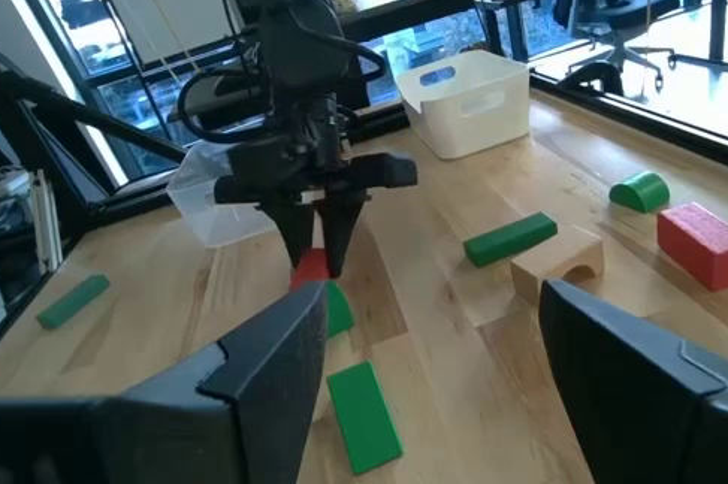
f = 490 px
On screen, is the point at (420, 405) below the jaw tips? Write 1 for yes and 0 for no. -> 1.
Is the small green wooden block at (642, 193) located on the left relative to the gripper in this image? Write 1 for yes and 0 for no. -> 0
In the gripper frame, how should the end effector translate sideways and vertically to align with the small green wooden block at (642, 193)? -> Move 19.7 cm right and 6.9 cm down.
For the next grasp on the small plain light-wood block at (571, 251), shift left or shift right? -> Right, I think.
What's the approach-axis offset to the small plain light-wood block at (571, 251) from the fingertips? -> Around 21.5 cm to go.
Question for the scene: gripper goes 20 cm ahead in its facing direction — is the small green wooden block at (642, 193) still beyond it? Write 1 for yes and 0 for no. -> 1
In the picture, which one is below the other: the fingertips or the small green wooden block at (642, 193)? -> The fingertips appear below the small green wooden block at (642, 193) in the picture.
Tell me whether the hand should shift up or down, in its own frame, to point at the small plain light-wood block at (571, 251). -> It's down in the gripper's frame.
